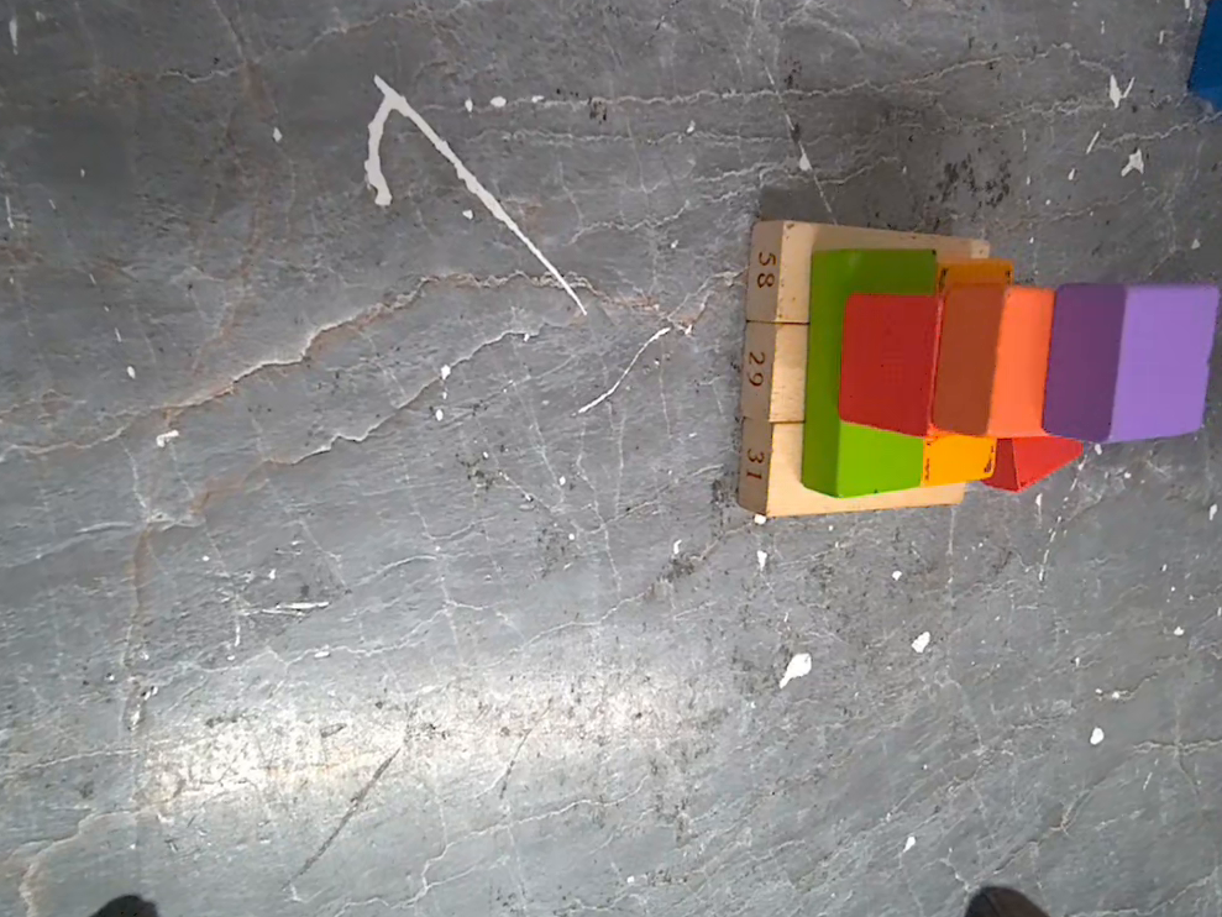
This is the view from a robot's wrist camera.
Someone named the side of the purple cube near (1131, 335) that the green bar near (851, 454) is on and got it right. Which side did they name, right or left?
left

If the gripper is at the image centre, which way, right or left, must it move in the image to reach the red-orange block near (1000, 319)?
right

If x were measured rightward from the left edge, which of the green bar near (851, 454) and the image centre would have the higher x, the object or the centre?
the object

Is it wrong to say that the purple cube near (1131, 335) sits right of the red block near (892, 324) from the camera's point of view?
no

